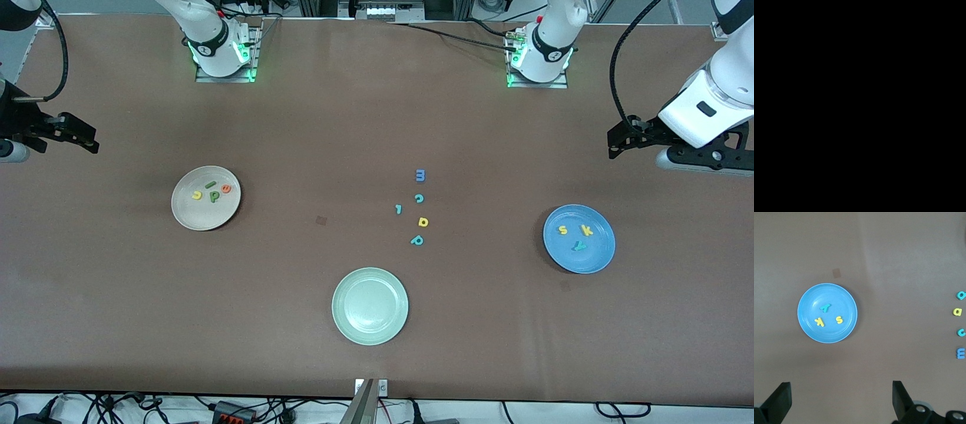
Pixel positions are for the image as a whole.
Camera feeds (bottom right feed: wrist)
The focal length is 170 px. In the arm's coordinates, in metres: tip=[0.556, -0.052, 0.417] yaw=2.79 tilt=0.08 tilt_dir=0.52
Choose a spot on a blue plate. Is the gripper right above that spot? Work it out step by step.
Blue plate: at (810, 307)
Going straight down, the gripper lands at: (856, 320)
Offset right in the picture: about -0.158 m
Offset up in the picture: about 0.043 m
Picture right, in the arm's axes = (cos(yaw), sin(yaw)) = (cos(2.79), sin(2.79)) = (-0.939, 0.344)
Picture up, in the arm's axes = (-sin(yaw), cos(yaw)) = (-0.344, -0.939)
Move = offset right * picture right + offset up * picture up = -0.158 * (-0.939, 0.344) + 0.043 * (-0.344, -0.939) = (0.134, -0.095) m
New position = tip + move = (0.556, -0.052) + (0.134, -0.095) = (0.690, -0.147) m
Length of the move = sqrt(0.134^2 + (-0.095)^2) = 0.164 m
Lined up (within 0.02 m)? 0.164 >= 0.02, so no
